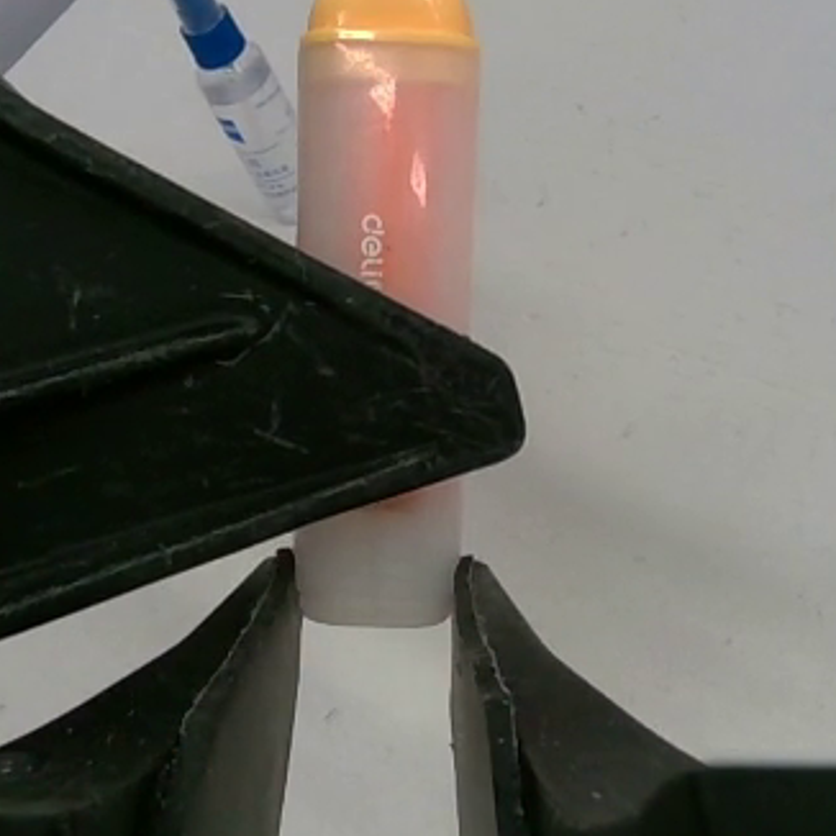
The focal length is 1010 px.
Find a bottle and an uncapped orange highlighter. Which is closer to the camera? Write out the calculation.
Bottle: at (232, 73), depth ≈ 41.8 cm
Uncapped orange highlighter: at (385, 234), depth ≈ 12.8 cm
Depths: 12.8 < 41.8
Answer: uncapped orange highlighter
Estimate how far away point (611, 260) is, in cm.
42.1
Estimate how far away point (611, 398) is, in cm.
38.8
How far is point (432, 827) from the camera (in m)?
0.328
